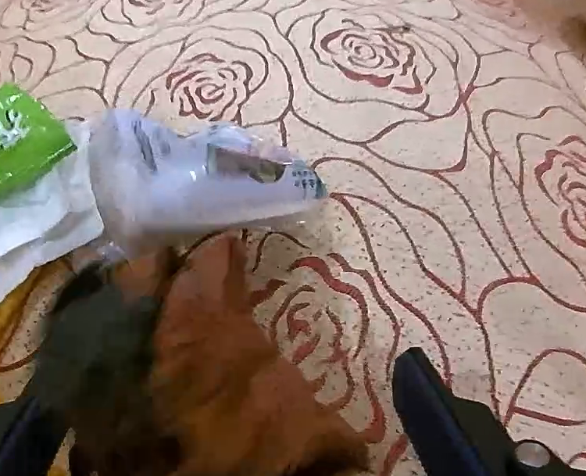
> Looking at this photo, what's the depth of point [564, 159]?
Roughly 20.7 centimetres.
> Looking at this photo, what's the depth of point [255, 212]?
Roughly 14.7 centimetres.
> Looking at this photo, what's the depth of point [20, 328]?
Roughly 14.8 centimetres.
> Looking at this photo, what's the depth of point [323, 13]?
Roughly 28.8 centimetres.
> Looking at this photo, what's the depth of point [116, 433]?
Roughly 8.8 centimetres.
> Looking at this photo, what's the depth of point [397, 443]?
Roughly 12.9 centimetres.
